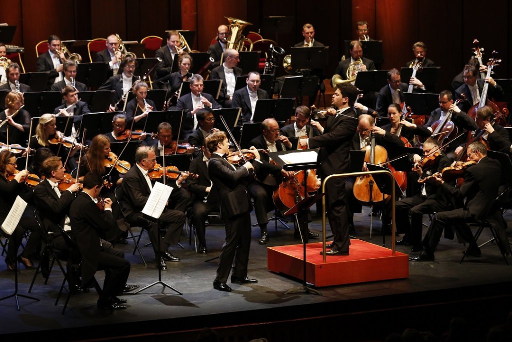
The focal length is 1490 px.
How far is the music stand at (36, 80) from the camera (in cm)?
1842.2
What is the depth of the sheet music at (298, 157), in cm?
1214.8
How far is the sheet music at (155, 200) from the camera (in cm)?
1138.3
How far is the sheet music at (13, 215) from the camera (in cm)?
1073.4
